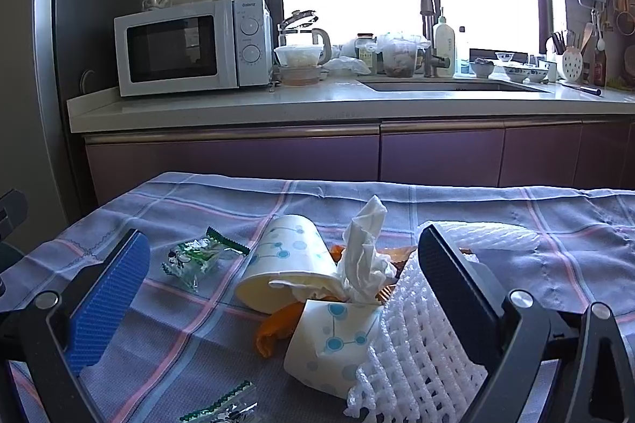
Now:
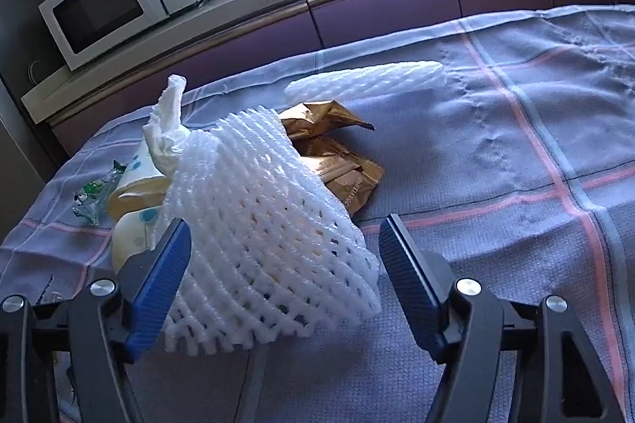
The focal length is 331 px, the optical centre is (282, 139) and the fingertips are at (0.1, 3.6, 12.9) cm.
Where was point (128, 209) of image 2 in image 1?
[278, 297]
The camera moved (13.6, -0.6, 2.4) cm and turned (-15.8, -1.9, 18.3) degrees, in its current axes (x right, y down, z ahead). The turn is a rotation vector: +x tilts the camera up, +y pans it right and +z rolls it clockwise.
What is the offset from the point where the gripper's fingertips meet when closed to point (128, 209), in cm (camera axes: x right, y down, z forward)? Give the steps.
Match in image 1: (278, 297)
Lens distortion: too large to triangulate
Depth by eye ≈ 22.0 cm
Right of the camera ≈ -11.2 cm
Down from the camera ≈ 5.1 cm
From the fingertips = (right, down, depth) − fingertips = (-11.2, 5.1, 22.0) − (0.1, 3.6, 12.9) = (-11.3, 1.5, 9.1) cm
Between the fingers? no
